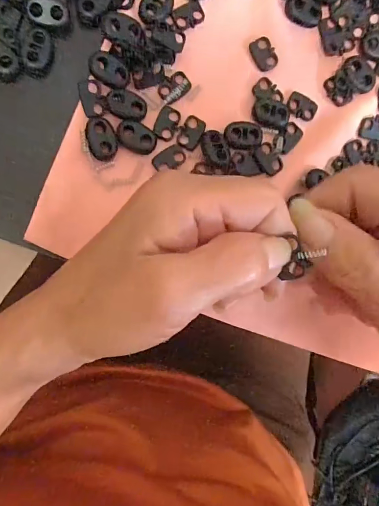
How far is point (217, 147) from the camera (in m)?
0.20
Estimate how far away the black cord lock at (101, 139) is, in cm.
19.6
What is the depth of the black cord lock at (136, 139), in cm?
20.1
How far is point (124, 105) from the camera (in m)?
0.20
